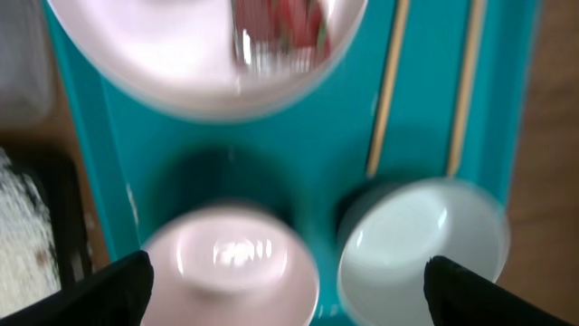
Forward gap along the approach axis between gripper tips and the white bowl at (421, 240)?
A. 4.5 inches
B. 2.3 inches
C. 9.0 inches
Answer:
A
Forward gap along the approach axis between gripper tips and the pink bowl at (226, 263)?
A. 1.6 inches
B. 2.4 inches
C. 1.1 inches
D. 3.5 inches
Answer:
D
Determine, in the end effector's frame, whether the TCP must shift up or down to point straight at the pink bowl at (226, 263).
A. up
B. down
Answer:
B
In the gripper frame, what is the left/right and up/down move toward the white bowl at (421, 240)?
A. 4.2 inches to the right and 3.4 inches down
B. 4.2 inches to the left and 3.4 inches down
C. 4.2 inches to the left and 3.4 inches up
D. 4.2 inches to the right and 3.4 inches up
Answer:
A
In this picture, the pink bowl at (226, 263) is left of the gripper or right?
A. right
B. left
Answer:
B
